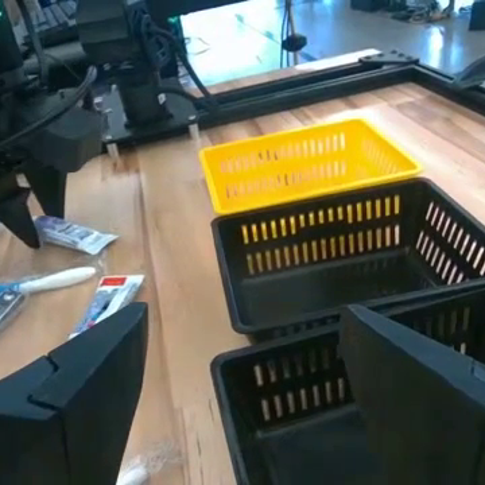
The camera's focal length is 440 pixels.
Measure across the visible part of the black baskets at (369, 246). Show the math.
True size ≈ 15.5 cm
Edge pixels: (221, 277), (482, 224)
Size in the image = √((482 - 221)² + (277 - 224)²) = 266 px
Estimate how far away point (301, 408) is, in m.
0.226
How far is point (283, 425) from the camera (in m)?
0.228
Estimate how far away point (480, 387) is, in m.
0.064
